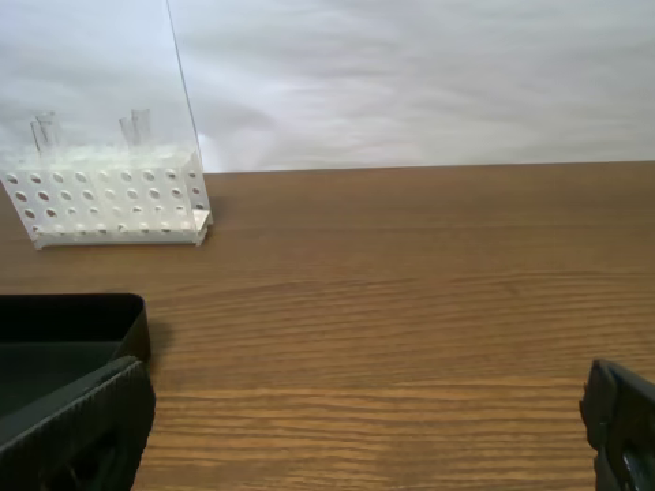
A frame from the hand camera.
the rack at (107, 195) offset left or right of the fingertips = 276 mm to the left
jaw tips to the rack at (107, 195) forward along the tool axis = 307 mm
